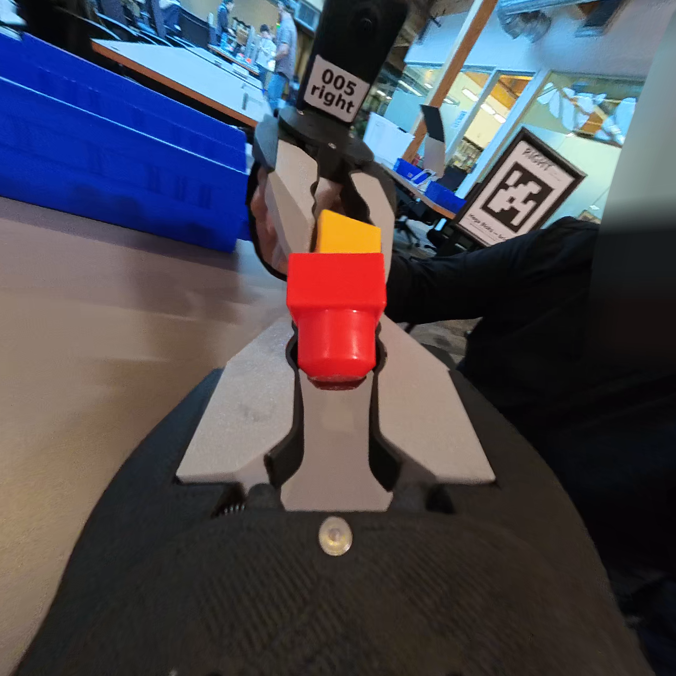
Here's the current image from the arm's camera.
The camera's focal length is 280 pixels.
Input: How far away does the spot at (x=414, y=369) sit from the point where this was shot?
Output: 93 millimetres
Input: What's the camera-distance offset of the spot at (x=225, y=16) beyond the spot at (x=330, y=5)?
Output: 4095 millimetres
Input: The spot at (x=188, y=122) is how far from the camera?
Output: 409 millimetres
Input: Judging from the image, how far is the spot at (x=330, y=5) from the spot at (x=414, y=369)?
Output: 208 millimetres
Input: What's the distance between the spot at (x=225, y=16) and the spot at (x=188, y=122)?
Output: 6104 millimetres
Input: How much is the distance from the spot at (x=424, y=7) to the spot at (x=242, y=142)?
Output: 7253 millimetres
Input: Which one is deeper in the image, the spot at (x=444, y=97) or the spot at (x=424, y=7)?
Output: the spot at (x=424, y=7)
